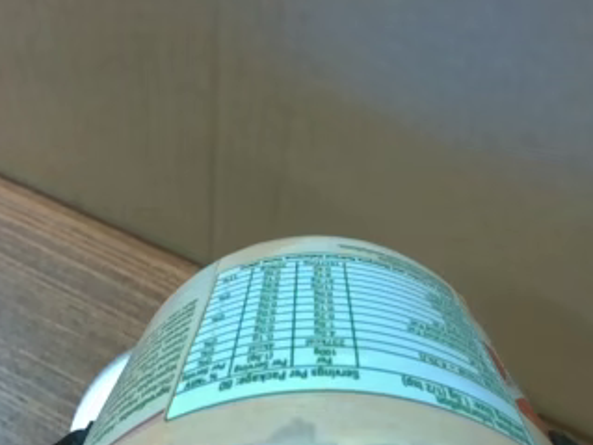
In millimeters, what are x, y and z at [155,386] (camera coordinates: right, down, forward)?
(-18, 21, 76)

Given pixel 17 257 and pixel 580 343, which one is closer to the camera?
pixel 580 343

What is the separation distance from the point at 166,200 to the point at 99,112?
41 mm

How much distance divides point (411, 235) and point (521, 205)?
1.50 inches

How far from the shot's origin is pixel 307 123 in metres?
0.173

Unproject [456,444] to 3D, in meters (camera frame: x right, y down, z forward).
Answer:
(0.017, 0.023, 0.061)

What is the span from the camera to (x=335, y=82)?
15.8 cm

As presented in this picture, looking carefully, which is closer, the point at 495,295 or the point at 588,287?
the point at 588,287

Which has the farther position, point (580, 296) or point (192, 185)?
point (192, 185)

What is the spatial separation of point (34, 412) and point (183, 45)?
0.139 m

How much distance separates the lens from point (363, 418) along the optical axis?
6.2cm

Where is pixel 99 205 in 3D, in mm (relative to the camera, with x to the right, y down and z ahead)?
(-83, -7, 260)

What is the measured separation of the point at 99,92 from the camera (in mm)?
205

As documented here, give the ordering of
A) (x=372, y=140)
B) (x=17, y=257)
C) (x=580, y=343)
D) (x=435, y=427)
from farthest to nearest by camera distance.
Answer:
(x=17, y=257) → (x=580, y=343) → (x=372, y=140) → (x=435, y=427)

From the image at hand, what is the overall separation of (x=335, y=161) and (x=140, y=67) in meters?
0.066

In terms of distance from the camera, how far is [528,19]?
0.406 ft

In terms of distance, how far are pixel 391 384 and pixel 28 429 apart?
7.31 inches

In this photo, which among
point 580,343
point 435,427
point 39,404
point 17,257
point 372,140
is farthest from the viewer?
point 17,257

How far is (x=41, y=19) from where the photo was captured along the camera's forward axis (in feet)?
0.628

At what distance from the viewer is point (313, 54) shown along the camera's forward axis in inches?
6.10

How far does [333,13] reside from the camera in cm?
14.3

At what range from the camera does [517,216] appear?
0.163m

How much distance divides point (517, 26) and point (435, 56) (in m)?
0.020
